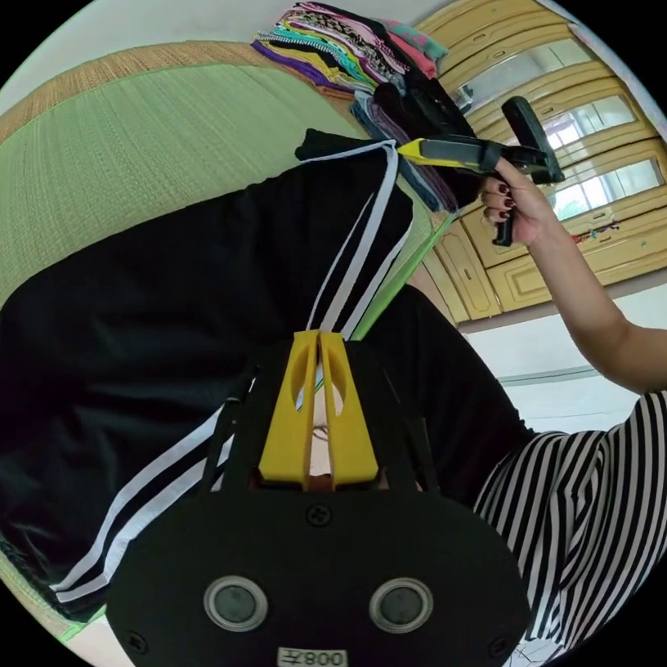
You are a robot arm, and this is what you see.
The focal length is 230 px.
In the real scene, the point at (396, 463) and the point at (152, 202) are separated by 37.3 centimeters, point to point.
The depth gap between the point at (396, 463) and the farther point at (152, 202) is 15.5 centimeters.
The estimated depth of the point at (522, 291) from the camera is 145.1 centimeters.
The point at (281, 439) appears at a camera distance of 6.9 centimeters.
